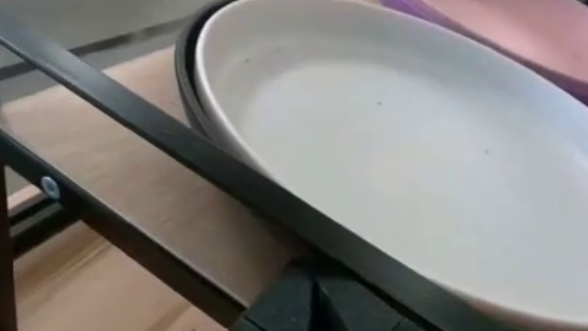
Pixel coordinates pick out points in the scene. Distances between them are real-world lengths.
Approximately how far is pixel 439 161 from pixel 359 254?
4.04 inches

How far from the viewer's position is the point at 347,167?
0.172 metres

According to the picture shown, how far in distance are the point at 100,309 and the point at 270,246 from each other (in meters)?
0.189

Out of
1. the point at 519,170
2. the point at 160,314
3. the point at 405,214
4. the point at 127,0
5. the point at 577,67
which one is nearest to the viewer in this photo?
the point at 405,214

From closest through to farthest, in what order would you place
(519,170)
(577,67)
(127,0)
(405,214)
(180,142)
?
(180,142)
(405,214)
(519,170)
(577,67)
(127,0)

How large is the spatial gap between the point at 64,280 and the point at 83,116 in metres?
0.174

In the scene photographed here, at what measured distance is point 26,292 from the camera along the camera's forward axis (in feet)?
0.839

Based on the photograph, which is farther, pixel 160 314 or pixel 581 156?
pixel 160 314

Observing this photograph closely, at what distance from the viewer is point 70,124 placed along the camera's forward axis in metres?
0.133

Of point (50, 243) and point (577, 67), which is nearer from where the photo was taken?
point (50, 243)

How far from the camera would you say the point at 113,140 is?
0.435 feet

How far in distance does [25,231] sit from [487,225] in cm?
26.0

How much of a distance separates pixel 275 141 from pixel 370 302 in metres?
0.095

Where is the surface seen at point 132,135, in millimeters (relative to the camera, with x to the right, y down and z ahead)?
(-47, -9, 135)

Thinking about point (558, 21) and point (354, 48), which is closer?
point (354, 48)

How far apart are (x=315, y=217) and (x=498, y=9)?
13.56 inches

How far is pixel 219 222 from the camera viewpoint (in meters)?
0.122

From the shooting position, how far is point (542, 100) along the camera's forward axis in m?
0.238

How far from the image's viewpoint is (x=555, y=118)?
234 mm

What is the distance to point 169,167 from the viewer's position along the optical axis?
13.1cm

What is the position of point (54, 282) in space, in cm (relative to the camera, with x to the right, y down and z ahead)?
(-14.2, 6.9, 26.6)

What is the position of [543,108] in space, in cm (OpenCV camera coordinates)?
(12.2, -2.8, 23.7)

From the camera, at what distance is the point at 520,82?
0.798ft
